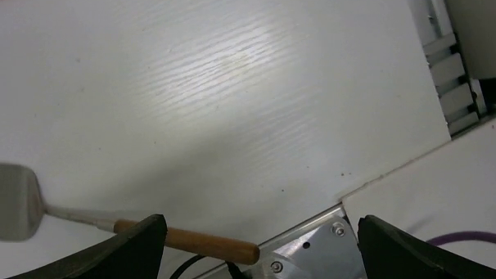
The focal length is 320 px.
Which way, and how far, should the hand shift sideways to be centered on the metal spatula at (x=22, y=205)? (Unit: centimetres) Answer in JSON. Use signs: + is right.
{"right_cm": -17.4}
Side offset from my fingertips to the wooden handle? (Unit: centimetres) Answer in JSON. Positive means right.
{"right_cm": -1.6}
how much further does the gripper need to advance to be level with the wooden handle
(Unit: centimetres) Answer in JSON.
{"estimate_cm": 1.8}
